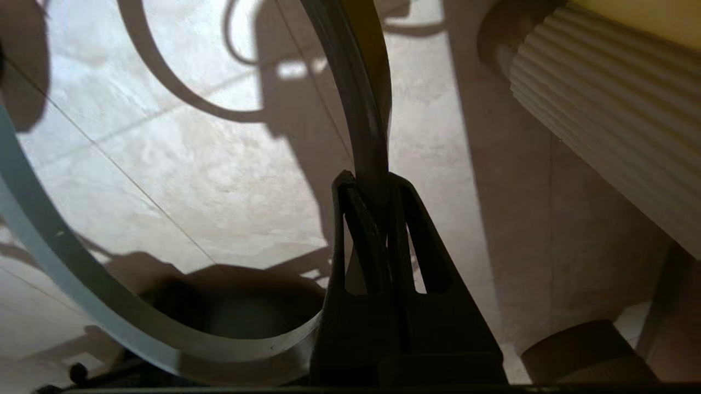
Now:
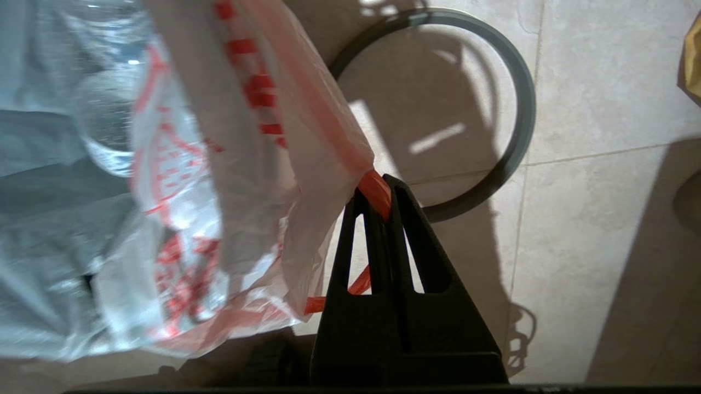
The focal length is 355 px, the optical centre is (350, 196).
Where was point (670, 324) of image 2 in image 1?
[546, 186]
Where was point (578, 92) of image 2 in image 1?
out of view
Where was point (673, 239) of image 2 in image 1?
[502, 96]
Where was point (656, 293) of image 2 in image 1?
[515, 157]
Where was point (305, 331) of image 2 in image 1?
[192, 269]
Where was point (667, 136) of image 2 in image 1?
out of view
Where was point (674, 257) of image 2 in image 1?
[513, 114]
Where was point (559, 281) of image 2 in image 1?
[406, 167]
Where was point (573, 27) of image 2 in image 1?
out of view
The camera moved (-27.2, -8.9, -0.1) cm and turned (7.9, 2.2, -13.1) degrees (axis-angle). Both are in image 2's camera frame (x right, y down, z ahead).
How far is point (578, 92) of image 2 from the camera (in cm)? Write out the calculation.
Match in image 1: out of view, so can't triangulate
Estimated depth: about 40.1 cm
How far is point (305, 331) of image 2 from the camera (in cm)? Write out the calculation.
Match in image 1: (192, 269)
Lens distortion: small
Without the rotation = (192, 269) rotated by (-7.9, -2.2, 13.1) degrees = (151, 281)
Disparity in x = 151 - 305 = -154 px
Pixels from centre = 151 - 350 = -199 px
Depth = (focal length * move right - pixels from centre * move ahead) / disparity = (355 * (-27.2) - (-199) * (-0.1)) / (-154) = (-9656 - 19.9) / (-154) = -9675.9 / (-154) = 62.8 cm
